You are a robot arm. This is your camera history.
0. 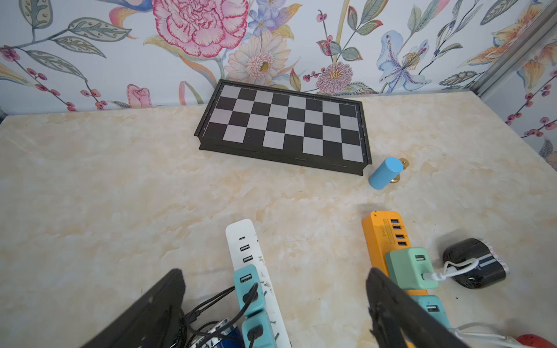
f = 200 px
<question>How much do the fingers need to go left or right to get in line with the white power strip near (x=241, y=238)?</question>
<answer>4.7 cm left</answer>
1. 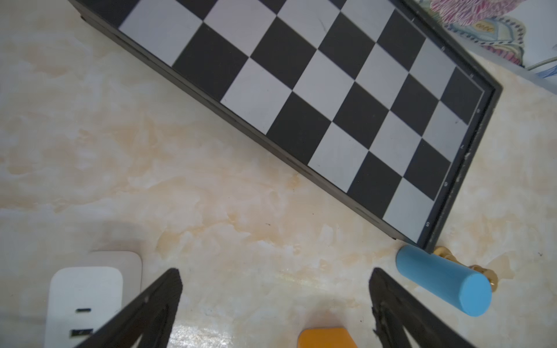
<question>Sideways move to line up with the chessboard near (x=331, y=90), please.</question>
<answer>4.1 cm right</answer>
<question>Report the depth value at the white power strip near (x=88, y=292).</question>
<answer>12.2 cm</answer>
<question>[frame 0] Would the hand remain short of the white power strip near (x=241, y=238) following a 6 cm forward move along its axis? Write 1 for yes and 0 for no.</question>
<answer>1</answer>
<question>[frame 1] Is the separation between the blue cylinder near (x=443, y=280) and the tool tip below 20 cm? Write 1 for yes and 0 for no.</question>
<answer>1</answer>
